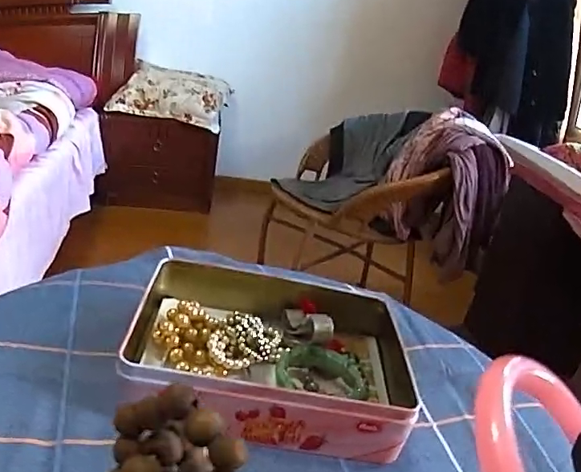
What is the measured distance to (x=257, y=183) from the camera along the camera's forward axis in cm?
266.5

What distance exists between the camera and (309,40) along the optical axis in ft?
8.004

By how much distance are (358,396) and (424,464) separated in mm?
70

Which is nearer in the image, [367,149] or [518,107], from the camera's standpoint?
[367,149]

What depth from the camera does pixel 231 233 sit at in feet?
7.071

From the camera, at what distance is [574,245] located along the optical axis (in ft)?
4.833

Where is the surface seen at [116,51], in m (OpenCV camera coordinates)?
(-0.731, -0.893, 2.083)

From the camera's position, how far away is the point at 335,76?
8.307 ft

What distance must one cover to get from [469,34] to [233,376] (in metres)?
2.331

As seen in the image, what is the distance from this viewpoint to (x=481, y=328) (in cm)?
177.6

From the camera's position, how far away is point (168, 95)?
209.8 cm

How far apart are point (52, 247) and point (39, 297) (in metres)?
1.072

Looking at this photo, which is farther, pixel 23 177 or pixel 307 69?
pixel 307 69

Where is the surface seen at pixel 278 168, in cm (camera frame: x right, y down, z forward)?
(-5.2, -36.2, 265.6)

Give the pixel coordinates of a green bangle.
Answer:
(330, 372)

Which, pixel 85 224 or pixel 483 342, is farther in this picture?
pixel 85 224

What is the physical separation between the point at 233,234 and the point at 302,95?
35.32 inches

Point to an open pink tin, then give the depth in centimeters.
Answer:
(342, 436), 29.7 centimeters

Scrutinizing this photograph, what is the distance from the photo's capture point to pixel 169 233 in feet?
6.654
